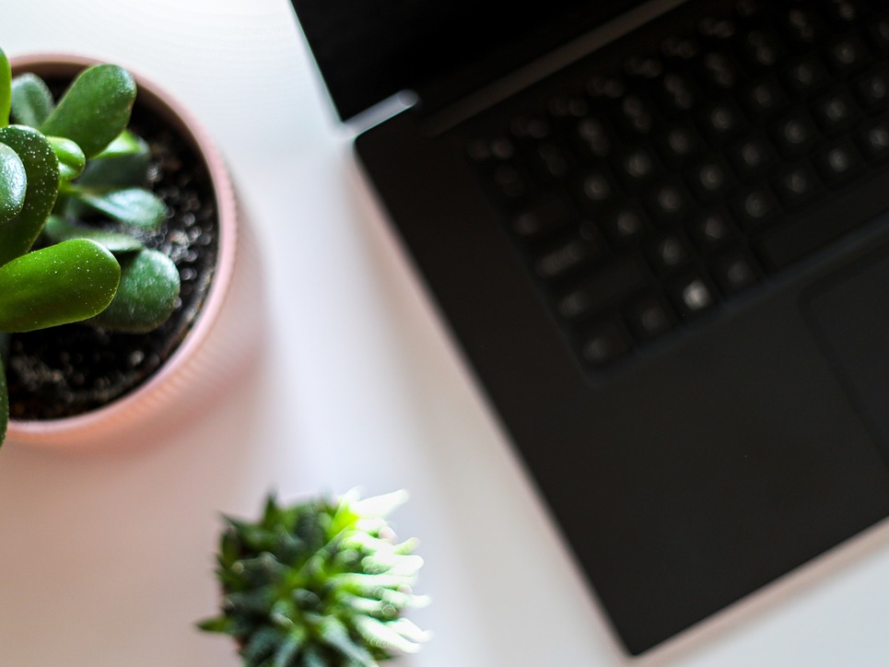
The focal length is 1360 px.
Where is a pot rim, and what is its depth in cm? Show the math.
Location: (208, 304)
Opposite edges: (46, 438), (187, 110)
Size in pixels = √((187 - 46)² + (438 - 110)²) = 357 px
Actual size ≈ 12.0 cm
Distance = focal length · actual size / size in pixels = 1360 · 12.0 / 357 = 45.7 cm
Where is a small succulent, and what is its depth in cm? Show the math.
Location: (317, 593)
Opposite edges: (202, 628), (414, 544)
Size in pixels = √((414 - 202)² + (628 - 544)²) = 228 px
Actual size ≈ 8.0 cm
Distance = focal length · actual size / size in pixels = 1360 · 8.0 / 228 = 47.7 cm
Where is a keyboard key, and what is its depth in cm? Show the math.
Location: (602, 287)
Opposite edges: (559, 311), (642, 266)
Size in pixels = √((642 - 559)² + (311 - 266)²) = 94 px
Actual size ≈ 3.6 cm
Distance = focal length · actual size / size in pixels = 1360 · 3.6 / 94 = 52.1 cm
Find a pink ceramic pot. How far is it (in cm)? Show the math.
Location: (208, 332)
Opposite edges: (123, 434), (202, 130)
Size in pixels = √((202 - 123)² + (434 - 130)²) = 314 px
Actual size ≈ 10.7 cm
Distance = focal length · actual size / size in pixels = 1360 · 10.7 / 314 = 46.3 cm
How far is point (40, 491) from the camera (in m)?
0.527
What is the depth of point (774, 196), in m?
0.511
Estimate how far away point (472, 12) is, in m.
0.503
